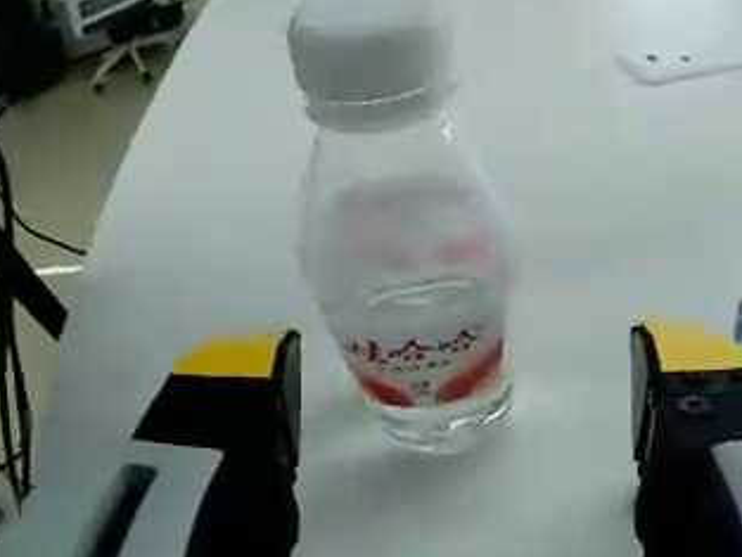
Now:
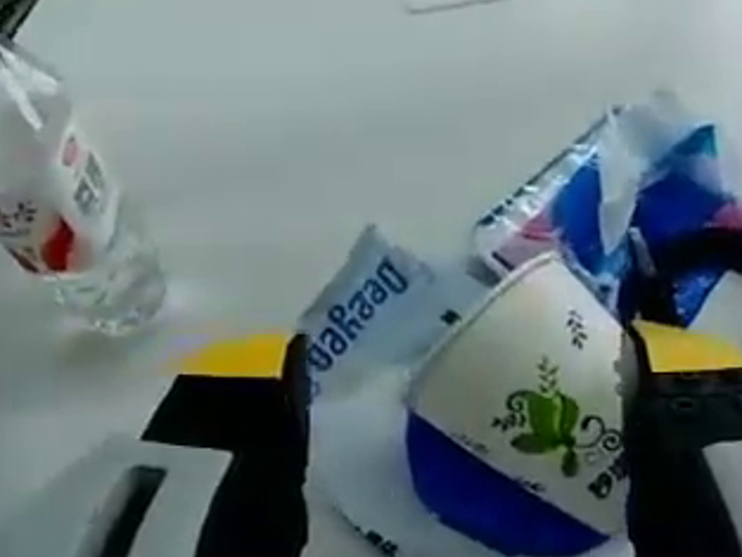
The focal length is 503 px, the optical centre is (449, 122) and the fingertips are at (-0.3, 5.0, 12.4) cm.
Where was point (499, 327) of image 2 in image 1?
out of view
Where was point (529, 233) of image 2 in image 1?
out of view
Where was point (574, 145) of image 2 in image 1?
out of view
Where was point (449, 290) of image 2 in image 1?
out of view
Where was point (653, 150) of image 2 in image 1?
out of view
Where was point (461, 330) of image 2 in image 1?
out of view
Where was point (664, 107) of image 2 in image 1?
out of view
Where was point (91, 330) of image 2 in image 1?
[401, 447]
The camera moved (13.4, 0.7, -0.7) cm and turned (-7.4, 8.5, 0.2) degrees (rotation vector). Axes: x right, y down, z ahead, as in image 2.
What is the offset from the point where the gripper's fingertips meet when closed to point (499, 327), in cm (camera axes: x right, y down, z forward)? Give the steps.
Same point in image 1: out of view, so can't triangulate
Estimated depth: about 13.6 cm
Right of the camera: about 1.5 cm
Down from the camera: about 5.9 cm
From the fingertips = (right, down, depth) - fingertips = (1.5, 5.9, 13.6) - (-0.3, 5.0, 12.4) = (1.8, 0.9, 1.2) cm
Would closing now pinch that exact spot? maybe
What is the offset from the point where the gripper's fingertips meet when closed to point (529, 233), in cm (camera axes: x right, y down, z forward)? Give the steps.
Same point in image 1: out of view, so can't triangulate
Estimated depth: about 21.5 cm
Right of the camera: about 3.5 cm
Down from the camera: about 4.9 cm
From the fingertips = (right, down, depth) - fingertips = (3.5, 4.9, 21.5) - (-0.3, 5.0, 12.4) = (3.8, -0.1, 9.1) cm
Would closing now pinch that exact spot? no
